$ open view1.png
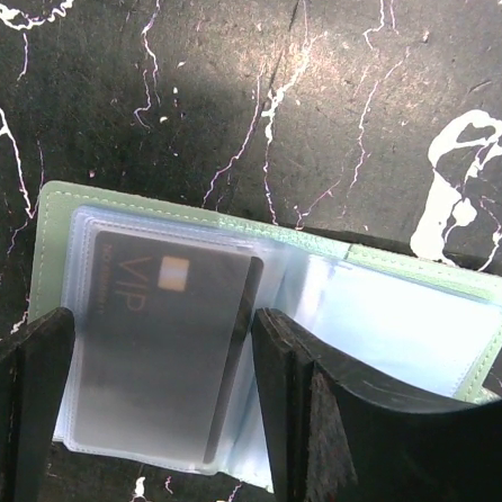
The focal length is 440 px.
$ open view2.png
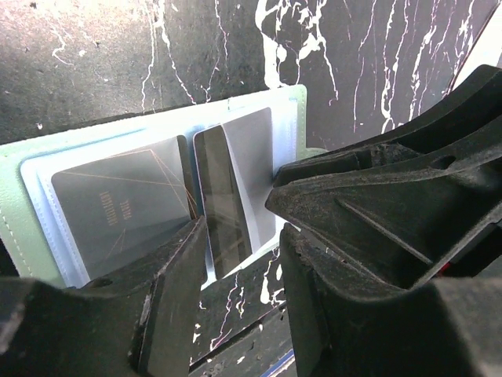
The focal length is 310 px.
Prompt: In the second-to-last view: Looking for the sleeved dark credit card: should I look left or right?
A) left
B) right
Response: A) left

